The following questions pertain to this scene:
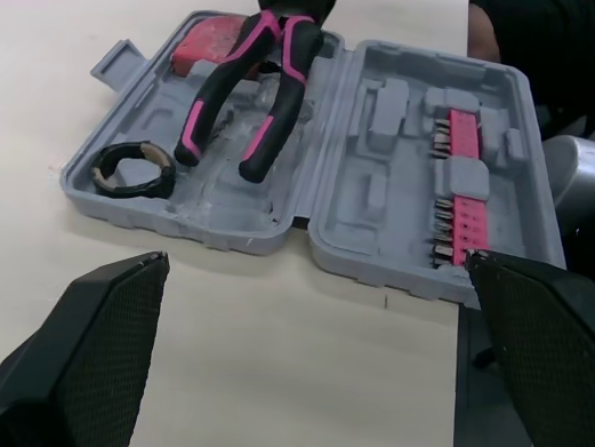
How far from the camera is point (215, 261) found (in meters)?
0.213

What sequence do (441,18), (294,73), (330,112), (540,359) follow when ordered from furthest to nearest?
(441,18), (330,112), (294,73), (540,359)

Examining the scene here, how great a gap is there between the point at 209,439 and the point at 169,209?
0.353ft

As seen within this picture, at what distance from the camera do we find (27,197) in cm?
23.0

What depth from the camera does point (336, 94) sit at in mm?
286

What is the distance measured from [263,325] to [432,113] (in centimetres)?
17.7

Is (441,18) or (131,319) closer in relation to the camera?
(131,319)

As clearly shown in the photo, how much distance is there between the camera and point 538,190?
0.792 feet

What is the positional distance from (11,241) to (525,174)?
0.272 m

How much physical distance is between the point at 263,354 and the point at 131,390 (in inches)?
4.33

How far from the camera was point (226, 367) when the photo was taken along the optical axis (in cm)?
18.1

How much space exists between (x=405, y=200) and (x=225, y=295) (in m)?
0.107

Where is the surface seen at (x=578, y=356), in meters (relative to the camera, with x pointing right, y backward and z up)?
(0.041, -0.066, -0.019)

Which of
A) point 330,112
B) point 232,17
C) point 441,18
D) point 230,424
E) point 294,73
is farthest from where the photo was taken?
point 441,18

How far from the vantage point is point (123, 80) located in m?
0.267

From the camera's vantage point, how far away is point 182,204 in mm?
226

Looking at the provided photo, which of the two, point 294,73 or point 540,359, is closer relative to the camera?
point 540,359

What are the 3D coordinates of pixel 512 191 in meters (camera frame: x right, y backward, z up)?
(0.119, -0.251, 0.018)

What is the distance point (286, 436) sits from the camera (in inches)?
6.54

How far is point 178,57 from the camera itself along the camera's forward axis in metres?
0.297

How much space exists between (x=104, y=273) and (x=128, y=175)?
0.167 metres

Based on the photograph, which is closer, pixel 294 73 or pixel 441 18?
pixel 294 73

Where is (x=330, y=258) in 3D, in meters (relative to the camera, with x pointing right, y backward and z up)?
(0.014, -0.203, -0.016)
